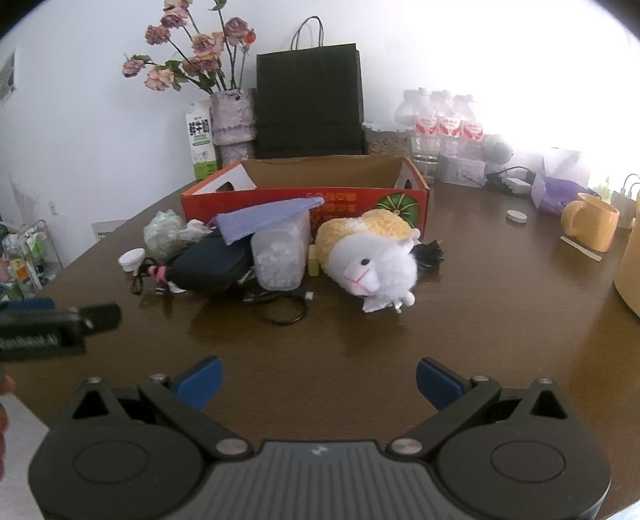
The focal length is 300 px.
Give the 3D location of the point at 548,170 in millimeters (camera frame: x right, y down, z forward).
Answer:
(486, -253, 461)

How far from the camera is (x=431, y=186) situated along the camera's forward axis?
587 mm

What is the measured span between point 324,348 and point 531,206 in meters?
0.572

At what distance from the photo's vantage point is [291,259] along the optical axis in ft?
0.898

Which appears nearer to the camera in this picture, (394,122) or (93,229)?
(394,122)

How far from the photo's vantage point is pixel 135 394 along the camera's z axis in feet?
0.239

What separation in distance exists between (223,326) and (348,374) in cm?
12.2

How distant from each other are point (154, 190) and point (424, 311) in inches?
41.79

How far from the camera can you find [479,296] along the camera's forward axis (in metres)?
0.274

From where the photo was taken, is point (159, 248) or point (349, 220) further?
point (159, 248)

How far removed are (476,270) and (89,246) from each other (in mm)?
1643

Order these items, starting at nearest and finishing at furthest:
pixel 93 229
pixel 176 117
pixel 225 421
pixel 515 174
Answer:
pixel 225 421, pixel 515 174, pixel 176 117, pixel 93 229

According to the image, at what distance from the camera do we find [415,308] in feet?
0.873

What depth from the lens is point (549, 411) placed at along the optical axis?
6.3 cm

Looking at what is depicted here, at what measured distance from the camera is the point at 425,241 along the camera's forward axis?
14.72 inches

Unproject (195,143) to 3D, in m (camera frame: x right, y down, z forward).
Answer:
(-0.355, -0.409, 0.712)

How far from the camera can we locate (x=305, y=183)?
56.4 centimetres

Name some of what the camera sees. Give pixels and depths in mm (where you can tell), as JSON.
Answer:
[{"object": "clear plastic container", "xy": [282, 252]}, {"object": "tissue pack", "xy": [556, 188], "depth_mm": 450}, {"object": "crumpled bag", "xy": [164, 232], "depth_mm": 353}, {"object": "white lid", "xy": [132, 258], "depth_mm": 348}, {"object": "purple cloth", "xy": [264, 218], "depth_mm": 262}, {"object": "dark pouch", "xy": [208, 266], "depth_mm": 252}]
